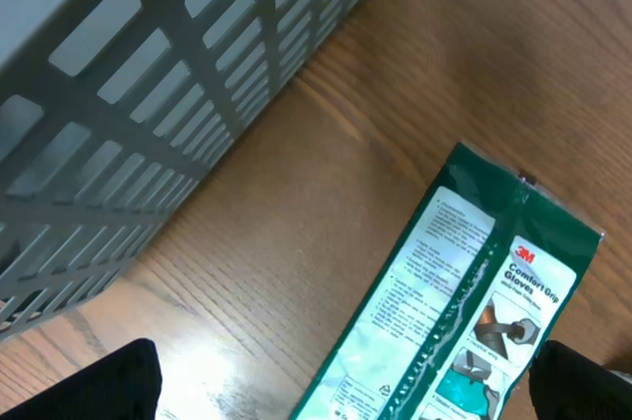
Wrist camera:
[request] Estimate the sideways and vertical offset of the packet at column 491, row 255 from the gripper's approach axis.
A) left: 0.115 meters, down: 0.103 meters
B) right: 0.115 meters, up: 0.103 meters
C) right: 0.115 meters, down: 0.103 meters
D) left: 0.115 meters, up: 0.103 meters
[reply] C) right: 0.115 meters, down: 0.103 meters
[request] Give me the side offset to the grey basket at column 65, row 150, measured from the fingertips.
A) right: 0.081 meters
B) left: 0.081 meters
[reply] B) left: 0.081 meters
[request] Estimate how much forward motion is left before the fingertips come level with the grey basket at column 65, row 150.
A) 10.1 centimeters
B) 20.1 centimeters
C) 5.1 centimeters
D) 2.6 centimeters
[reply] C) 5.1 centimeters
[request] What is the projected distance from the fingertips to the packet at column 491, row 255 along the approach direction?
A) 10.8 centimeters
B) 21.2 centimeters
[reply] B) 21.2 centimeters
